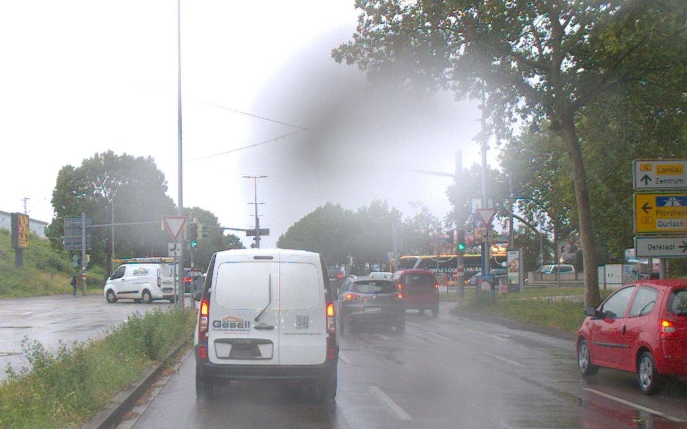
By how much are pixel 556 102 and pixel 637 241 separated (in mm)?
5419

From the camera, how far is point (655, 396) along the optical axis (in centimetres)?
1242

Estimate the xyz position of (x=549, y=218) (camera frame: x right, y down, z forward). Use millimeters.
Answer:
(5094, 110, 24392)

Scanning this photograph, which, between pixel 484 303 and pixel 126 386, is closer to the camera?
pixel 126 386

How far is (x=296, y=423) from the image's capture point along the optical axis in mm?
10805

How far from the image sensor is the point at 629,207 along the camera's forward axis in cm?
2383

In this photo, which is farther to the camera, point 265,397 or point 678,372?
point 678,372

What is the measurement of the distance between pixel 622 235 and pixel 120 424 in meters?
17.4

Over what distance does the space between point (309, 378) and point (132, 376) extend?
2.14m

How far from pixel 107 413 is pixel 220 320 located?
1982 mm

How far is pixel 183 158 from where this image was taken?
2993 cm

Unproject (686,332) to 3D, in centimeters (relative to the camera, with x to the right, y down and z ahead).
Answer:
(424, 140, 1224)

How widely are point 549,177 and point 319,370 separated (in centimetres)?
1460

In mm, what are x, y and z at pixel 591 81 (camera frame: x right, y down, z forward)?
(5966, -3044, 24046)

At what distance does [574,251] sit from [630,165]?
2.34 meters

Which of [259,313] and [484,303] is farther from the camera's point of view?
[484,303]

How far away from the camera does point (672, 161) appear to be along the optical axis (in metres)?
23.8

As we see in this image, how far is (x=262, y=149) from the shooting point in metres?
11.1

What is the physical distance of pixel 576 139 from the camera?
2806 centimetres

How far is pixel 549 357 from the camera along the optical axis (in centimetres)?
2401

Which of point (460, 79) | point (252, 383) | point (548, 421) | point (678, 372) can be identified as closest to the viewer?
point (252, 383)

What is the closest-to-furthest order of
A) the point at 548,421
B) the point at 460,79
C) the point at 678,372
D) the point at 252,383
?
the point at 252,383 → the point at 678,372 → the point at 548,421 → the point at 460,79

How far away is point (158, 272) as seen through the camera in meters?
47.4
